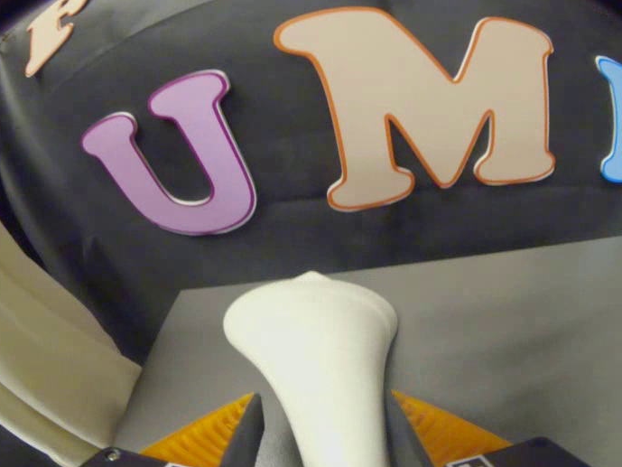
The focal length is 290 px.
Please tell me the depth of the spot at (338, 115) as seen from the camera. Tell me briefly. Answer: 33.3cm, roughly.
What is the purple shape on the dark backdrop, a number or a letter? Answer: Letter
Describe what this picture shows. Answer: A smooth white object with a flared, rounded top is between a gripper's orange and black fingers over a grey surface, with colourful cut-out letters on a black backdrop behind it.
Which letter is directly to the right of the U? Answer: M
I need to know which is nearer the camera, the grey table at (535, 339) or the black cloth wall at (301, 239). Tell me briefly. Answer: The grey table is in front.
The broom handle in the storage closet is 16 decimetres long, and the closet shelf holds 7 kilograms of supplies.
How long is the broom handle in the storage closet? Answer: The broom handle is 16 decimetres long.
